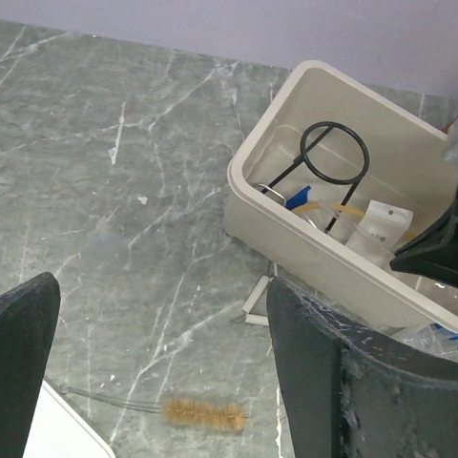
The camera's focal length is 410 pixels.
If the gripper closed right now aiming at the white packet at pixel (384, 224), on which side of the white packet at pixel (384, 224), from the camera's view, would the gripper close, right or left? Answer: left
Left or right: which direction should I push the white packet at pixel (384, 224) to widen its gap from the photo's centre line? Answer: right
